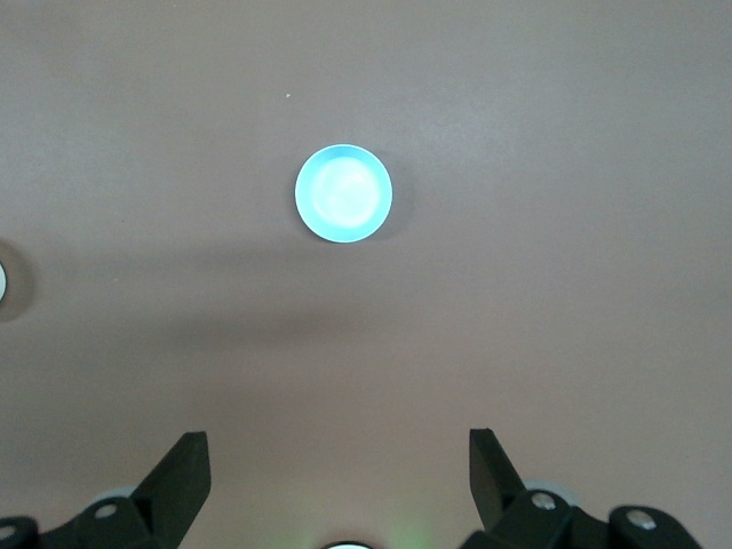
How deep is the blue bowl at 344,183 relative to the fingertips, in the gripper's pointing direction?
Around 427 mm forward.

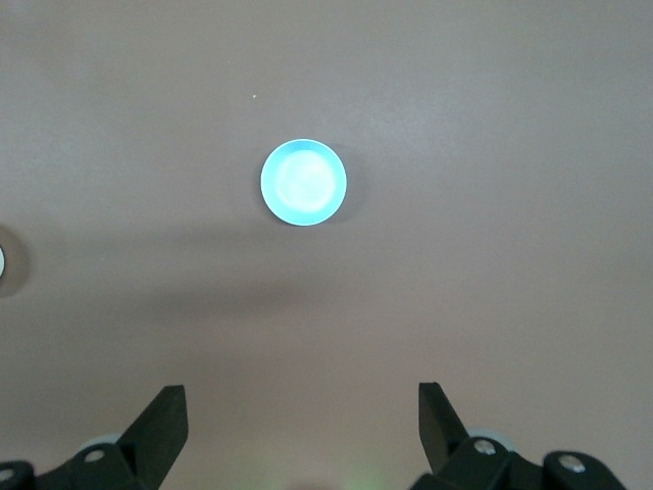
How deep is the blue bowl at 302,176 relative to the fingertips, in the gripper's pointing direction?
Around 431 mm forward.

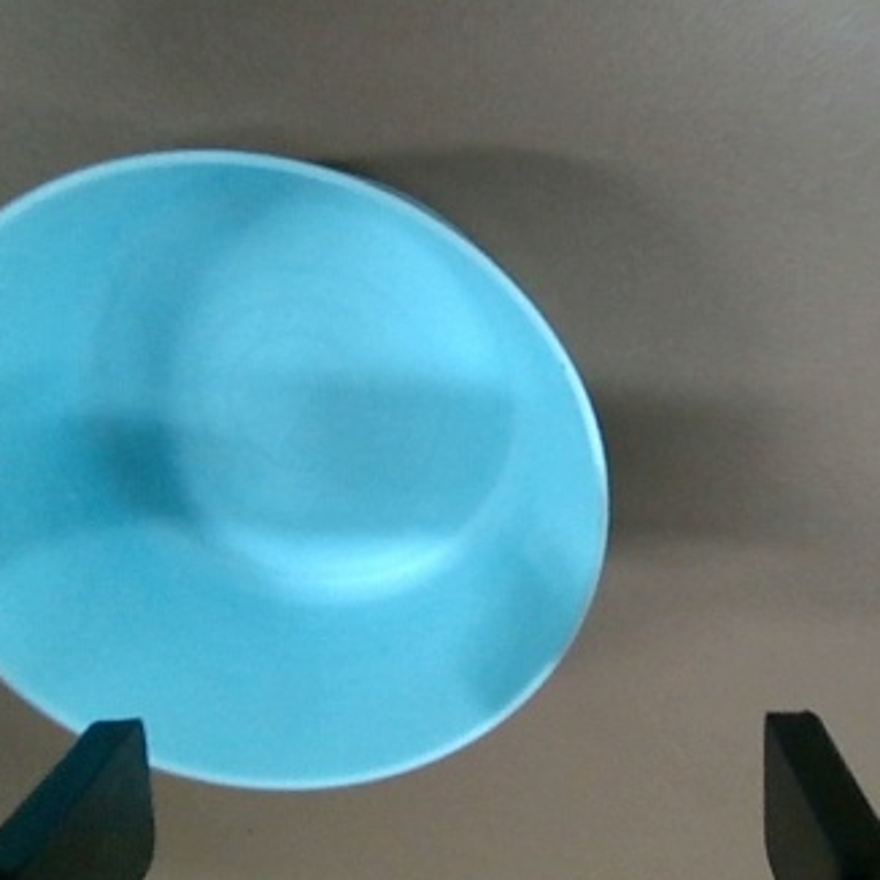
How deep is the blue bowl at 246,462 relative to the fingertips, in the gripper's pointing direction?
Around 55 mm forward.

